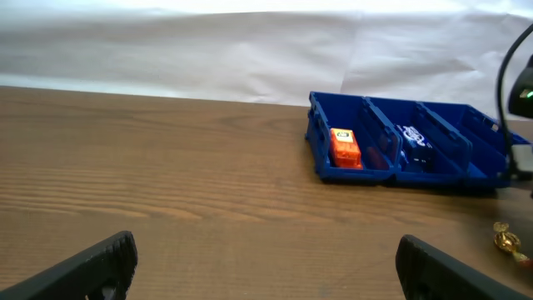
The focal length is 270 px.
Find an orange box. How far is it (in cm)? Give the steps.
Pixel: (345, 150)
Endpoints: (330, 148), (359, 148)
Apparent size = 359 - 330 = 29 px
Real size ≈ 4.2 cm
Depth = focal length · real size / apparent size = 270 · 4.2 / 29 = 39.1 cm
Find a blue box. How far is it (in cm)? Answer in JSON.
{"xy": [334, 107], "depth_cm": 48.5}
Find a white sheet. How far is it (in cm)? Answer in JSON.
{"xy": [237, 50], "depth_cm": 56.1}
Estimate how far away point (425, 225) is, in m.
0.340
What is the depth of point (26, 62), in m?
0.573
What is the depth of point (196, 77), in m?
0.593
